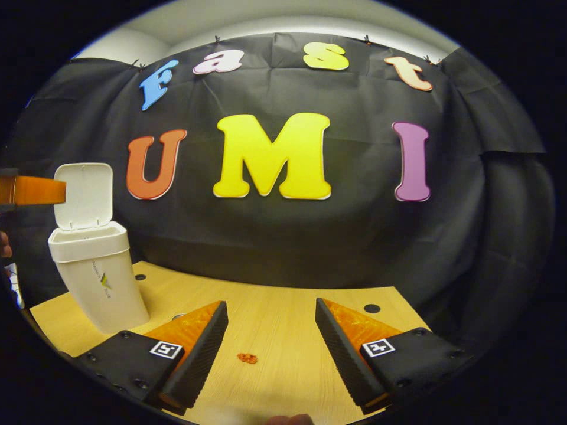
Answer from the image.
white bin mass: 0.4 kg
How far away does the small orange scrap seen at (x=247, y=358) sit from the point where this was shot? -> 11.0 inches
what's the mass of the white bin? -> The white bin's mass is 0.4 kg.
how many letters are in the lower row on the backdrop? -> There are three letters in the lower row.
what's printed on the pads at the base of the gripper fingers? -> Each one has a square black-and-white fiducial-style marker on it.
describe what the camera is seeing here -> A fisheye view of a two-finger gripper over a light wood table with a small orange-brown scrap and an open white bin on it, in front of a black curtain with colorful letters spelling Fast UMI.
